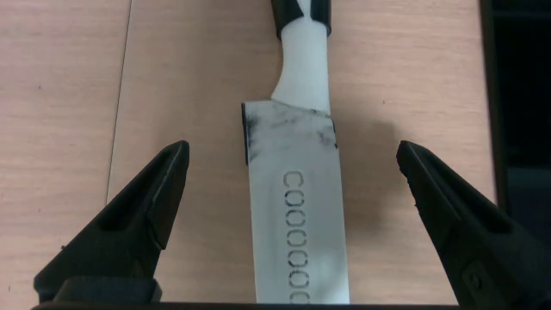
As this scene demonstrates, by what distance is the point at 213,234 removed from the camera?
142mm

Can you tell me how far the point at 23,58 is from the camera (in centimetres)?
15.9

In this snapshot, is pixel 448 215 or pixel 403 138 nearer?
pixel 448 215

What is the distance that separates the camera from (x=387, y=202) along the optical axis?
14.4 cm

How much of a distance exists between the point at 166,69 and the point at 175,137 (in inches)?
1.58

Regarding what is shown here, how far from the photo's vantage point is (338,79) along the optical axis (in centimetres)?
15.5

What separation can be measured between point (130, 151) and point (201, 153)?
38 millimetres

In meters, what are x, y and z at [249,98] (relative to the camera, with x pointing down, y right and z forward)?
(-0.031, -0.014, 0.154)

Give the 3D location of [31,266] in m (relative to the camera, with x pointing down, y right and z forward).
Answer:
(0.056, -0.121, 0.140)

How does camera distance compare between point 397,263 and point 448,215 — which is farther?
point 397,263

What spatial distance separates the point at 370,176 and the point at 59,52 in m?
0.188

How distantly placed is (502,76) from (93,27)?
0.770ft

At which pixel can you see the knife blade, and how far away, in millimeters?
[293, 232], 128 millimeters

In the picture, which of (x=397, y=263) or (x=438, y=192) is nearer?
(x=438, y=192)

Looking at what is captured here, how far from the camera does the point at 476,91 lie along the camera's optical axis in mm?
154

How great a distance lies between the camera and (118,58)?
0.523 feet

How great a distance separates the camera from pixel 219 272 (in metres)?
0.139

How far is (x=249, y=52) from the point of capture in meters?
0.159
